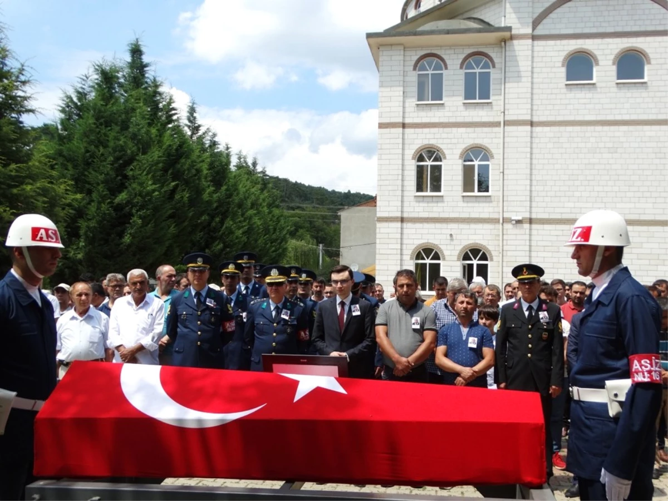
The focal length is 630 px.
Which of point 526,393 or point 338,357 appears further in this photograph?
point 338,357

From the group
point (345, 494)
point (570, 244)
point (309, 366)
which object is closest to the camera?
point (345, 494)

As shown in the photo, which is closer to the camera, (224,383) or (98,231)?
(224,383)

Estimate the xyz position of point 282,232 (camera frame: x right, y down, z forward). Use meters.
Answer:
(-3.63, -1.24, 44.34)

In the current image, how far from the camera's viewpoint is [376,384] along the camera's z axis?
3408mm

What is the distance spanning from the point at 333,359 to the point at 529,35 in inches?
1014

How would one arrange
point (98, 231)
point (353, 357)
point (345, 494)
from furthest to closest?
point (98, 231) → point (353, 357) → point (345, 494)

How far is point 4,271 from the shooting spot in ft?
48.4

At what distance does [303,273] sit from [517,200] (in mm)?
18508

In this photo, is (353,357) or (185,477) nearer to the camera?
(185,477)

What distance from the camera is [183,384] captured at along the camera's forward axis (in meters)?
3.41

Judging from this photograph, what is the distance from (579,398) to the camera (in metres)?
3.25

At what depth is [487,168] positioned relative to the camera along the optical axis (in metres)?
27.1

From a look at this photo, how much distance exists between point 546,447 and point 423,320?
5.53ft

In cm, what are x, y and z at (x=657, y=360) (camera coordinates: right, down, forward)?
(151, 51, 293)

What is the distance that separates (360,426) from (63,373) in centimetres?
480

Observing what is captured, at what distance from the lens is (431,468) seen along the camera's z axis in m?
3.04

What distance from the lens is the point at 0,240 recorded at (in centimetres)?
1471

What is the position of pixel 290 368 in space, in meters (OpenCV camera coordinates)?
(-0.28, 0.76, 4.02)

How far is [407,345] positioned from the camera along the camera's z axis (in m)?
6.12

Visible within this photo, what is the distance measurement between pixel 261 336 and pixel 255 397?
395cm

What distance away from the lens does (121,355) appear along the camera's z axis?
6703 mm

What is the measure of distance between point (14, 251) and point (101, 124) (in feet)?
59.4
